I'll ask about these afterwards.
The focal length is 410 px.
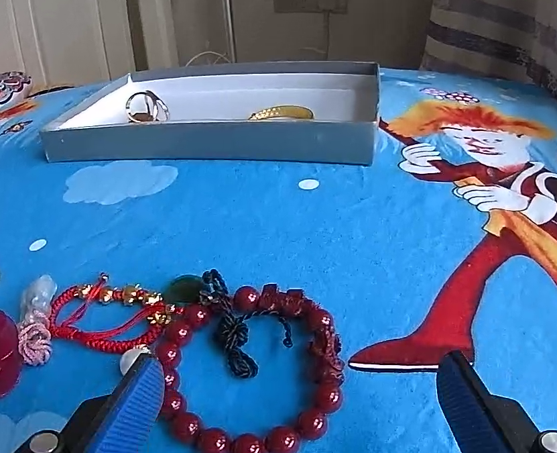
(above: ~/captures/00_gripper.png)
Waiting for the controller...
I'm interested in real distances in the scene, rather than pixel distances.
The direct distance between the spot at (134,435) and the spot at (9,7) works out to 53.2 inches.
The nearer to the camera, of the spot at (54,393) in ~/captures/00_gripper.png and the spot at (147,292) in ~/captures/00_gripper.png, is the spot at (54,393) in ~/captures/00_gripper.png.
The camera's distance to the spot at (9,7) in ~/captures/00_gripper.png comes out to 36.3 inches.
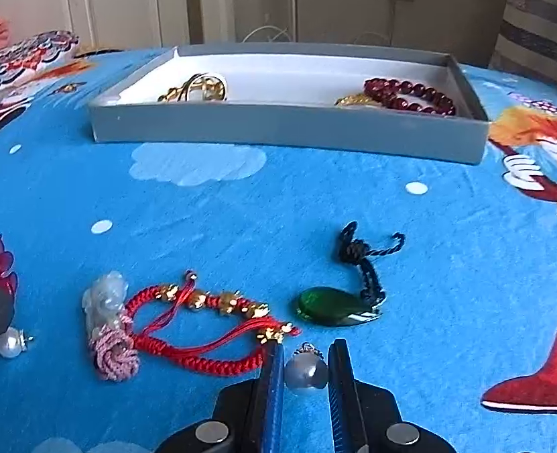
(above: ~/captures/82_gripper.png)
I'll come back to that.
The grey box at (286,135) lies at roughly 10.6 inches from the camera.
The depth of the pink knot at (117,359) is 5.5 inches.
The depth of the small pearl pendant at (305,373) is 4.4 inches.
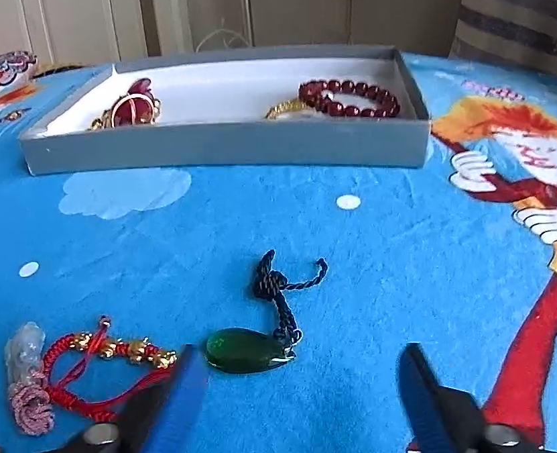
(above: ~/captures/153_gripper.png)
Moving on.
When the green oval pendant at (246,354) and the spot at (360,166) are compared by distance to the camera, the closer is the green oval pendant at (246,354).
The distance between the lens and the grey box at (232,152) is 9.9 inches.
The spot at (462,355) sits 5.6 inches from the camera.
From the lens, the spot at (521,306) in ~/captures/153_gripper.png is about 6.2 inches away.
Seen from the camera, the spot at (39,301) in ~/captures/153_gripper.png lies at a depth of 7.2 inches.
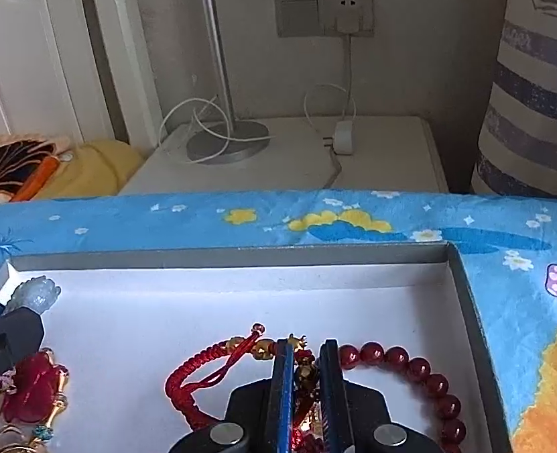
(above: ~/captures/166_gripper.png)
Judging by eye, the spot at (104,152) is 30.0 inches from the camera.
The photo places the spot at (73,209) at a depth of 13.1 inches.
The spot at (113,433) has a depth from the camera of 6.7 inches.
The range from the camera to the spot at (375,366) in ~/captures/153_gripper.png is 5.7 inches.
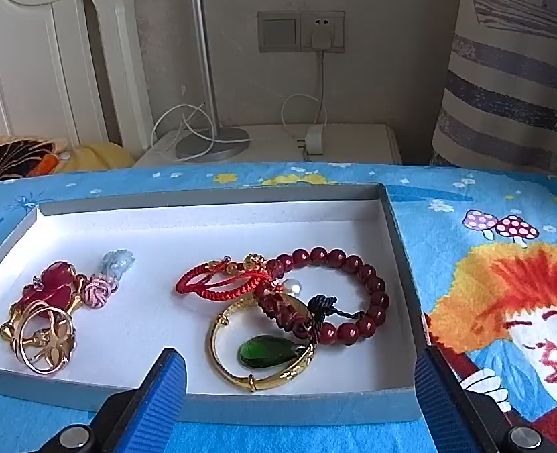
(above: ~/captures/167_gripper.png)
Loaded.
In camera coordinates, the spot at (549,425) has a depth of 6.0 inches.
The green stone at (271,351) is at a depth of 8.0 inches.
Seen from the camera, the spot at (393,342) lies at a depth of 8.1 inches.
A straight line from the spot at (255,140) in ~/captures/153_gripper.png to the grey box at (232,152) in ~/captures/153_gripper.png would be 0.7 inches long.
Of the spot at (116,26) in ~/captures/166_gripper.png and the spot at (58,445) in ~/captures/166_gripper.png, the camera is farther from the spot at (116,26) in ~/captures/166_gripper.png.
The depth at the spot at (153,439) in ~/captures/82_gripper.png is 5.0 inches.
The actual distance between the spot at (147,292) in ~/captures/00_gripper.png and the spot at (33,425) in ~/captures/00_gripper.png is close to 3.3 inches.
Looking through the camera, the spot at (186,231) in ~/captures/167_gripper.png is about 12.1 inches away.
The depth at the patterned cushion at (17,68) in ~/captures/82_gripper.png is 28.0 inches.
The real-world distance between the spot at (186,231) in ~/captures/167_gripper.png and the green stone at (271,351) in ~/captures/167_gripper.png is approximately 5.4 inches.
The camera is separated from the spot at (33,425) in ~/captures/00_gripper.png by 5.4 inches.
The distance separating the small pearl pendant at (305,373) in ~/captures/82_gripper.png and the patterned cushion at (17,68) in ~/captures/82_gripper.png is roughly 35.9 inches.
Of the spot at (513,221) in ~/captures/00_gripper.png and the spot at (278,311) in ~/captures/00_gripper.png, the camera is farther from the spot at (513,221) in ~/captures/00_gripper.png.
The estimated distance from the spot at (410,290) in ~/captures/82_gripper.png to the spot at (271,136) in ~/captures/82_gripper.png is 5.8 inches.
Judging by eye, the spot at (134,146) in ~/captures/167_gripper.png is 35.1 inches from the camera.
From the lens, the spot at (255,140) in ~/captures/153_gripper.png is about 9.6 inches away.
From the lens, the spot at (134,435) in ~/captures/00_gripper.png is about 3.5 inches away.
